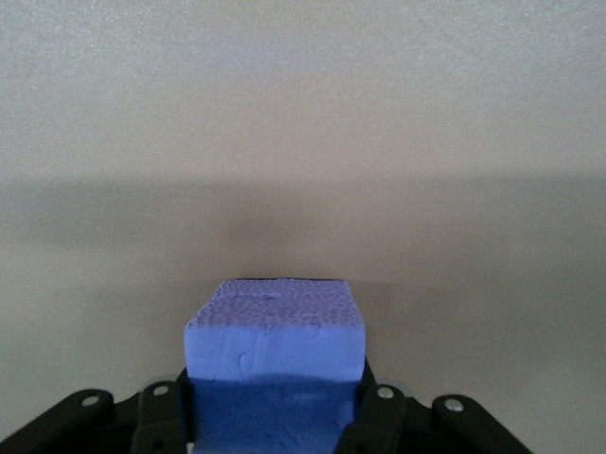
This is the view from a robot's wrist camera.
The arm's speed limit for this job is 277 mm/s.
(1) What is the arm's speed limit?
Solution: The arm's speed limit is 277 mm/s.
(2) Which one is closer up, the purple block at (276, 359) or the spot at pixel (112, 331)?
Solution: The purple block at (276, 359), I think.
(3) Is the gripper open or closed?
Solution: Closed around a block
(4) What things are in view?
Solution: A blue-purple block, two black gripper fingers with screws, and a plain pale surface are in view.
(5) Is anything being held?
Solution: Yes, an object is held between the two jaws.
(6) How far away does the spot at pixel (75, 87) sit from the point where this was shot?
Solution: Depth: 14.9 centimetres.
